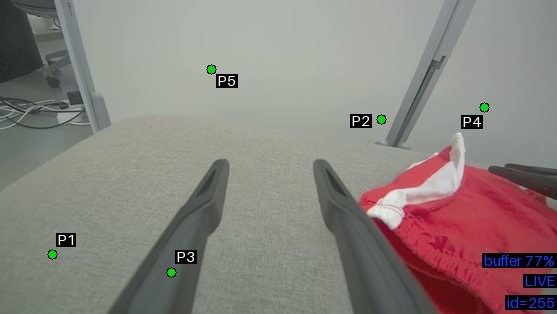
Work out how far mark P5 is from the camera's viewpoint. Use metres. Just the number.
0.65
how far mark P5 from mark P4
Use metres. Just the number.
0.79
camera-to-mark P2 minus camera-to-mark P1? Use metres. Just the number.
0.50
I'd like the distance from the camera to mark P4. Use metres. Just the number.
0.61
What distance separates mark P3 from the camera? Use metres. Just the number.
0.06
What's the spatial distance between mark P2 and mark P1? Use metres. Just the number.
0.72
